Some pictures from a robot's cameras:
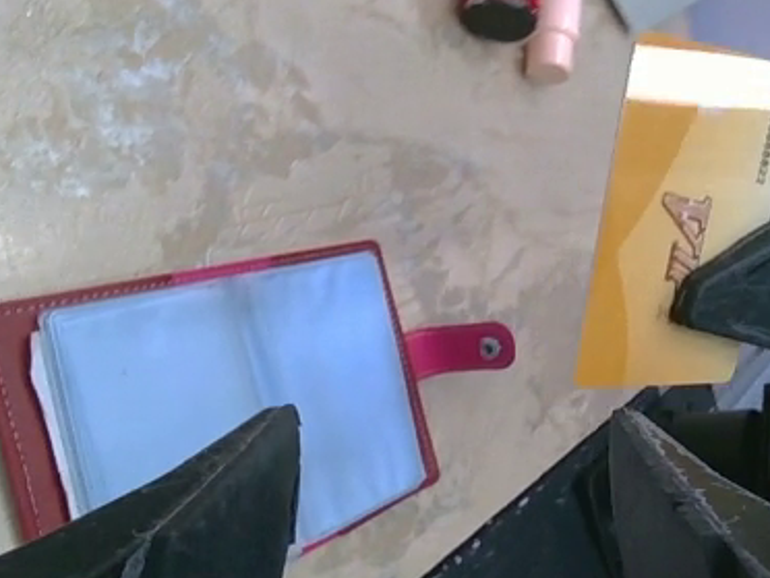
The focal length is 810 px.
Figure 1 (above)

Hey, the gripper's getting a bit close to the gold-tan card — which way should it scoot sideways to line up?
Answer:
right
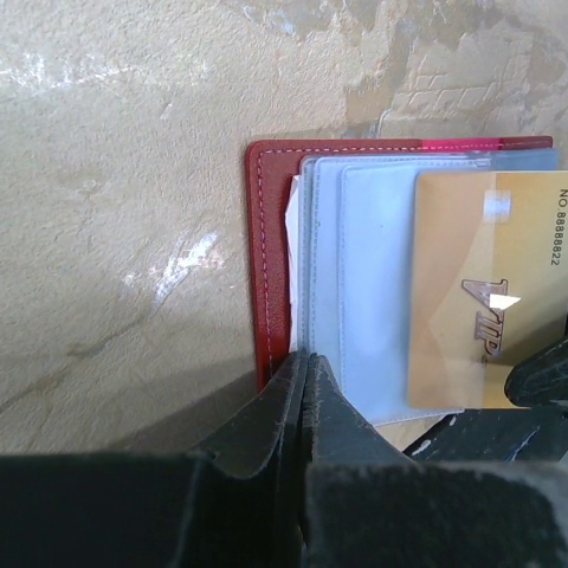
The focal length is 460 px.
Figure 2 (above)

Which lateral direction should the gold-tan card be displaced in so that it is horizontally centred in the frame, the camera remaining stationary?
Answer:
left
